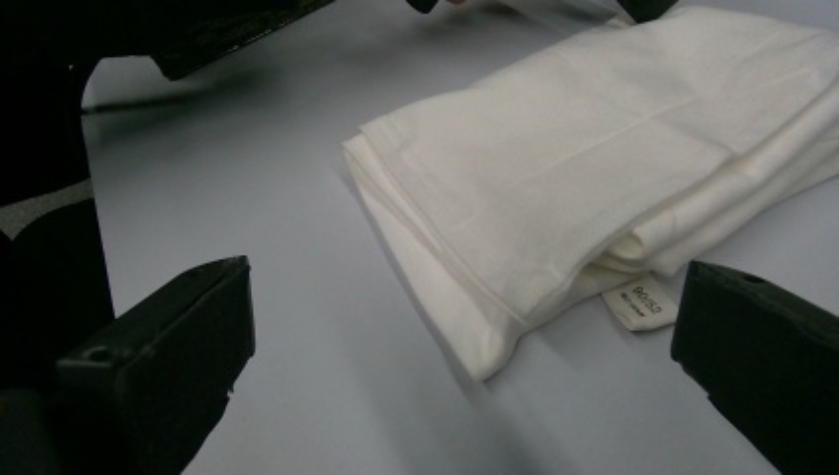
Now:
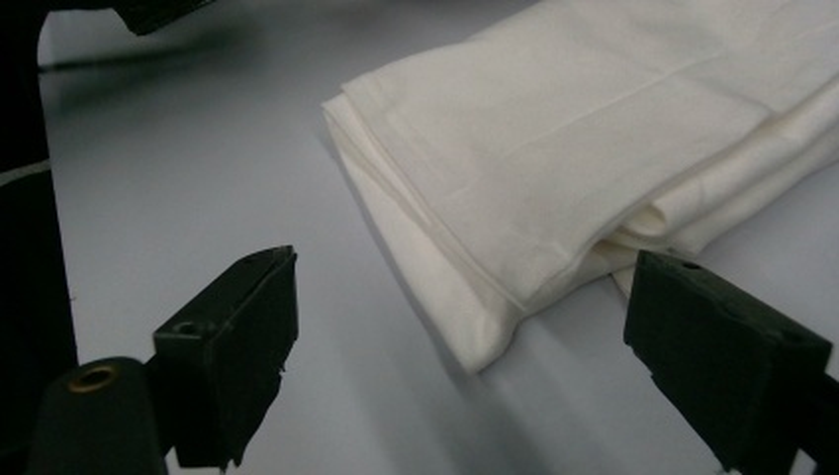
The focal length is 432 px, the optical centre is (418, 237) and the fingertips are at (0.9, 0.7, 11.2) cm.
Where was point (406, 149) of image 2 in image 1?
[419, 183]
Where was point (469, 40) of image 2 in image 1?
[473, 87]
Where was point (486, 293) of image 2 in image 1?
[491, 311]
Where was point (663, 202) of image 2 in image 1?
[642, 231]
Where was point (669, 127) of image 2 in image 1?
[647, 165]
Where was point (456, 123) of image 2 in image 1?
[462, 161]
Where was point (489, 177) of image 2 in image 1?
[492, 208]
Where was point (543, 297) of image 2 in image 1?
[540, 313]
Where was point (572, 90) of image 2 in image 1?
[564, 132]
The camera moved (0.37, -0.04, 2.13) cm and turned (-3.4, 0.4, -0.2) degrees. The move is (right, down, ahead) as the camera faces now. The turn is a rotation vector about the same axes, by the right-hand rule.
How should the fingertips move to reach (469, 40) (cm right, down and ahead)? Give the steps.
Same point in image 1: (473, 87)
Lens distortion: small
Corrected for the turn = (473, 87) rotated by (3.4, -0.4, 0.2) degrees = (472, 58)
Shift in y = 58 − 40 = 18 px
Pixels from centre = 58 − 237 = -179 px
Depth = (focal length × move down − pixels from centre × move ahead) / shift = (432 × (-0.04) − (-179) × 2.13) / 18 = (-17.28 − (-381.27)) / 18 = 363.99 / 18 = 20.2 cm
Right of the camera = (x − centre x) × depth / focal length = (469 − 418) × 20.2 / 432 = 2.4 cm
Down from the camera = (y − centre y) × depth / focal length = (40 − 237) × 20.2 / 432 = -9.2 cm
Offset = (right, down, depth) − fingertips = (2.4, -9.2, 20.2) − (0.9, 0.7, 11.2) = (1.5, -9.9, 9.0) cm
Is that point where the fingertips would close? no
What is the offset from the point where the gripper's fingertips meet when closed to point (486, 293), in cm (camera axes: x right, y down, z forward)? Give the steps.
Same point in image 1: (491, 311)
Lens distortion: small
Corrected for the turn = (491, 311) rotated by (3.4, -0.4, 0.2) degrees = (487, 285)
Shift in y = 285 − 293 = -8 px, too small to triangulate
Depth by eye ≈ 14.1 cm
Right of the camera = (x − centre x) × depth / focal length = (486 − 418) × 14.1 / 432 = 2.2 cm
Down from the camera = (y − centre y) × depth / focal length = (293 − 237) × 14.1 / 432 = 1.8 cm
Offset = (right, down, depth) − fingertips = (2.2, 1.8, 14.1) − (0.9, 0.7, 11.2) = (1.3, 1.1, 2.9) cm
Is that point where the fingertips would close? no
